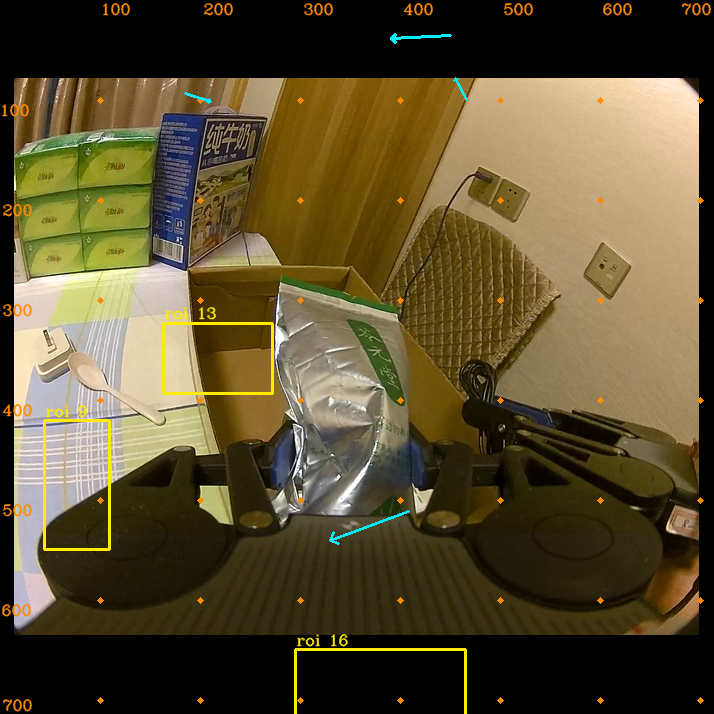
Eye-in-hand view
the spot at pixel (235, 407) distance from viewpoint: 35.7 centimeters
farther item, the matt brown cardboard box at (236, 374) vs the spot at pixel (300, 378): The matt brown cardboard box at (236, 374)
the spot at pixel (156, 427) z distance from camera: 30.2 centimeters
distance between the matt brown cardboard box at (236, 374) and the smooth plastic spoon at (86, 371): 20.4 centimeters
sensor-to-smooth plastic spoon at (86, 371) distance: 29.4 centimeters
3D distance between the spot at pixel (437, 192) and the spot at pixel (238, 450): 94.3 centimeters
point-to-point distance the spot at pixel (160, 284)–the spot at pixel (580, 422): 58.6 centimeters
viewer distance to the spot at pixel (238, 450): 9.4 centimeters
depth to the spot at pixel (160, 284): 47.1 centimeters
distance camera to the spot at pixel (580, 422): 16.1 centimeters
